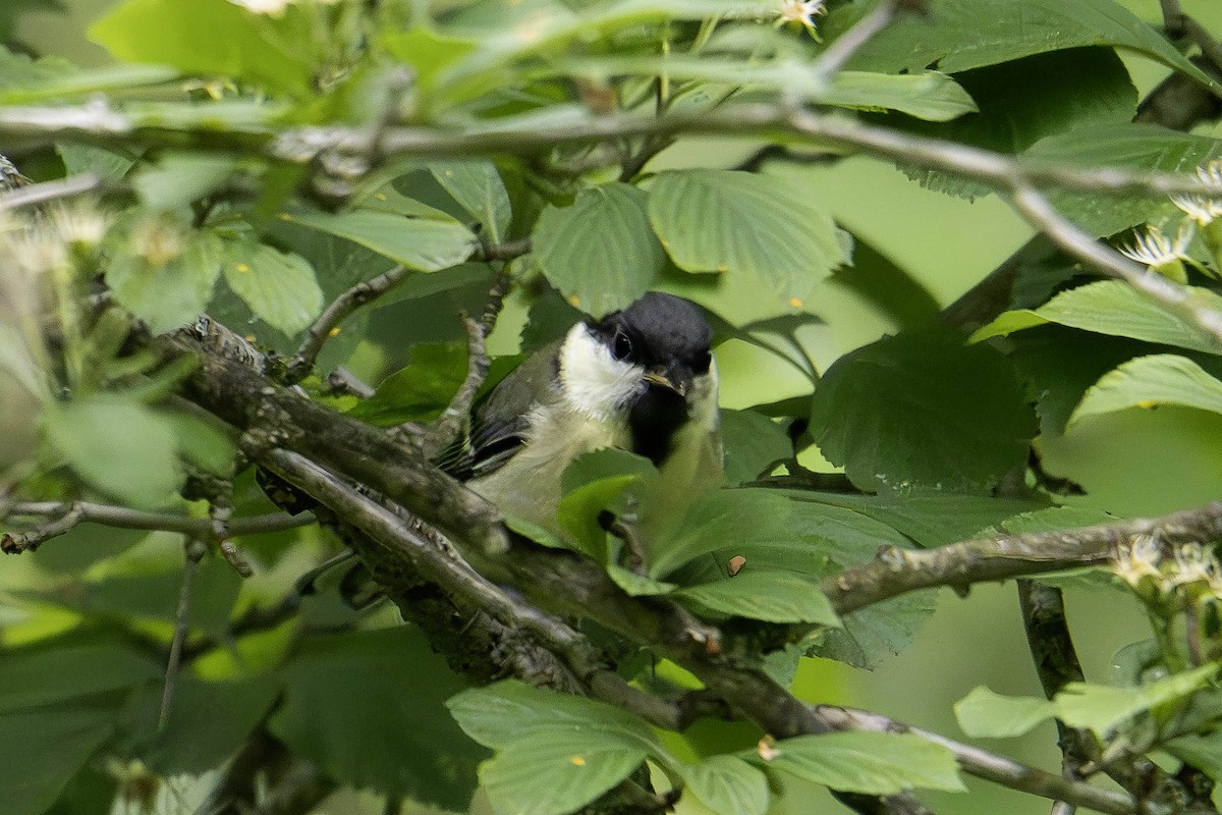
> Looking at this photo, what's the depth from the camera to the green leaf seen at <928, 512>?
Looks like 27.2 centimeters.
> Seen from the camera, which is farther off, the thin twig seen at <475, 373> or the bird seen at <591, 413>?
Looks like the bird.
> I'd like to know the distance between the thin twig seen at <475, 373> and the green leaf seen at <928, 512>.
I'd say 7.3 centimeters.
